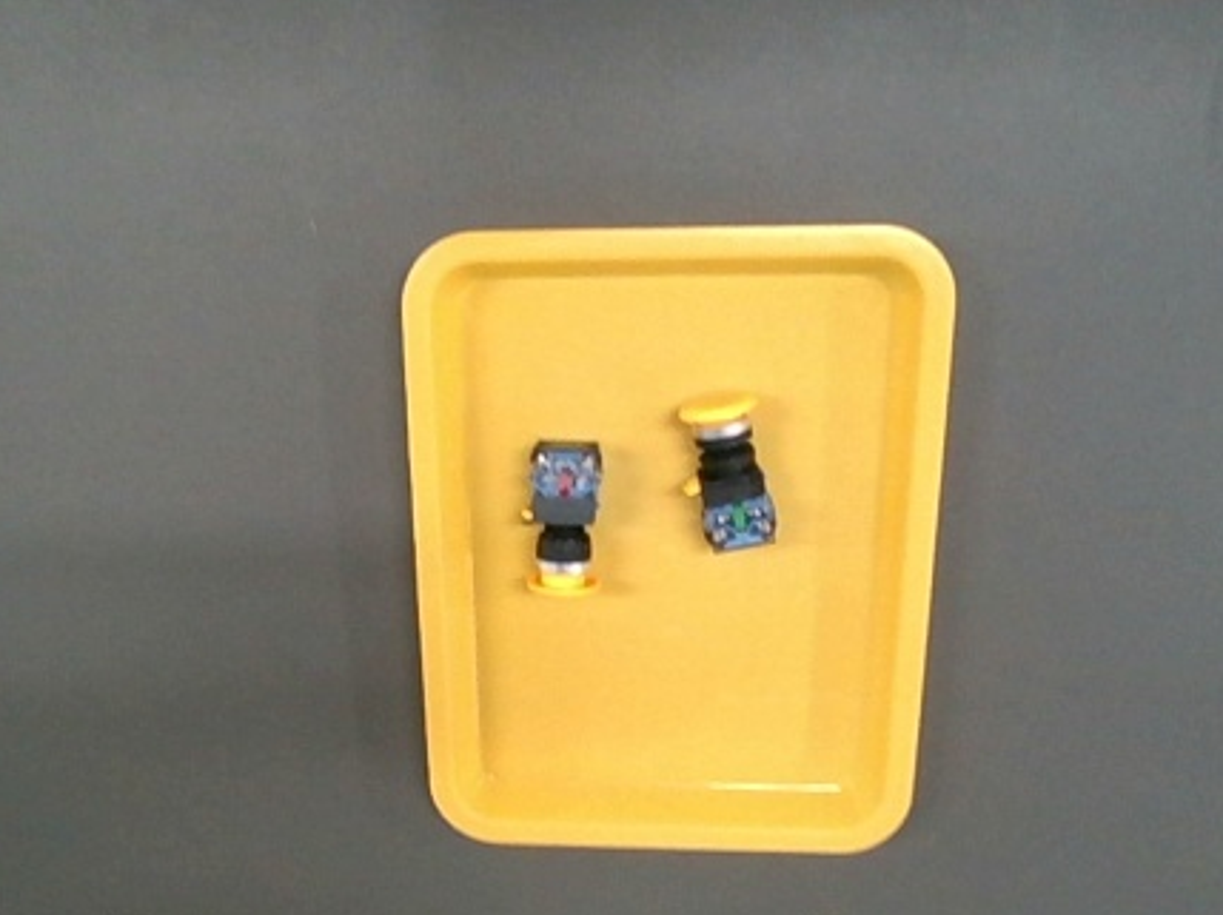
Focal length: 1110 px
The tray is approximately 10.4 inches in width.
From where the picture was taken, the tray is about 24.4 inches away.
